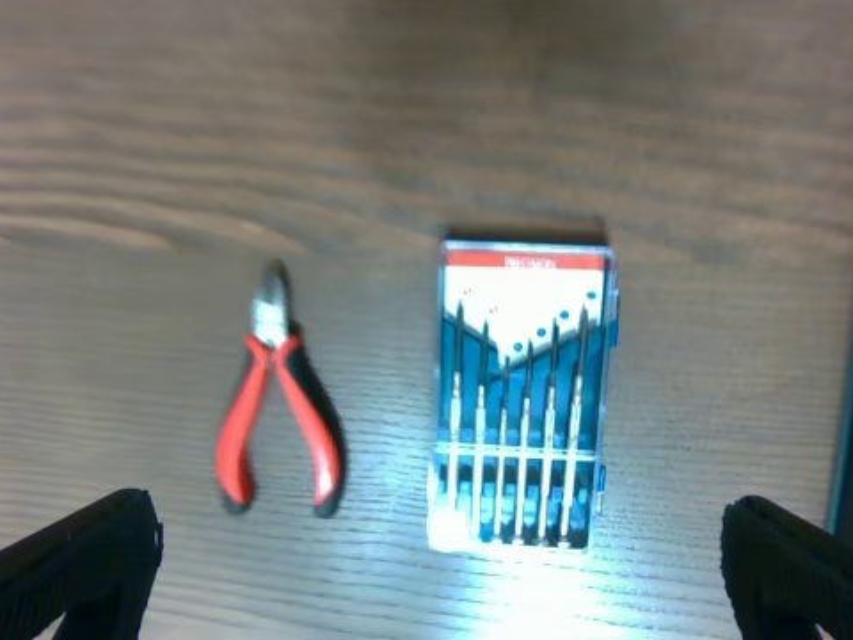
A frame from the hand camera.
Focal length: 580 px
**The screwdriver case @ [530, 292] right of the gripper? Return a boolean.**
true

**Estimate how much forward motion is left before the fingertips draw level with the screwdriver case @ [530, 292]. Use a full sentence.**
The gripper's remaining advance to be level with the screwdriver case @ [530, 292] is 147 millimeters.

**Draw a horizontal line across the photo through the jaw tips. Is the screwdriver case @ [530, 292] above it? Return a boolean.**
True.

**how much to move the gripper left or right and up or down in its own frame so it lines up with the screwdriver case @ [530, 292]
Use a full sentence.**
The sideways and vertical offset from the gripper's axis to the screwdriver case @ [530, 292] is 37 millimeters right and 22 millimeters down.

